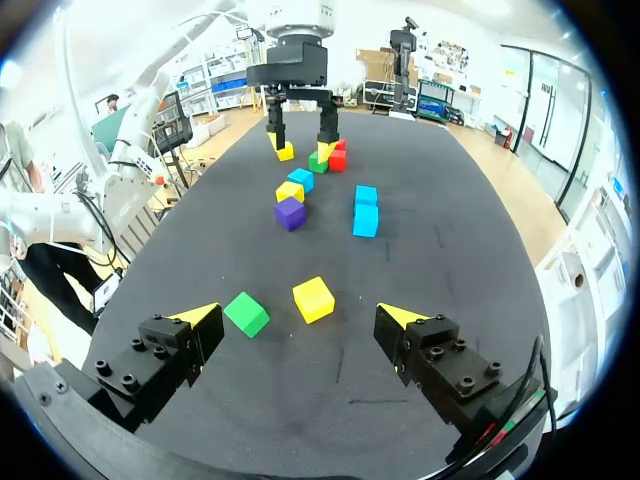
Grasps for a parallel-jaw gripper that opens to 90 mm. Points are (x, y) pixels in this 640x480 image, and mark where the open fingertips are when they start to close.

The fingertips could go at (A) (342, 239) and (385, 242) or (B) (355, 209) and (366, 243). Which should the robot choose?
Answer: B

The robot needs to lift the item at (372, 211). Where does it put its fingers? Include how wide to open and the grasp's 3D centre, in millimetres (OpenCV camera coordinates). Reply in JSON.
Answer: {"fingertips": [[345, 223], [382, 227]], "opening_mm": 51, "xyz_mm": [78, -10, 278]}

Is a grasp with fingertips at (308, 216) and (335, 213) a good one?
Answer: No

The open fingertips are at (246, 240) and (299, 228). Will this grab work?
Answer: No

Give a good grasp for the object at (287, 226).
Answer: [[267, 202], [315, 221]]

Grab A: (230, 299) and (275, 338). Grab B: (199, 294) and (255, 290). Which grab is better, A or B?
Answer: A

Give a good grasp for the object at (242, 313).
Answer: [[228, 336], [272, 299]]

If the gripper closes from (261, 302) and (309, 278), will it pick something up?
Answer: No

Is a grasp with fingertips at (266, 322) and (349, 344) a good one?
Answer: No

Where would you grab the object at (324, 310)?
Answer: [[291, 315], [335, 293]]

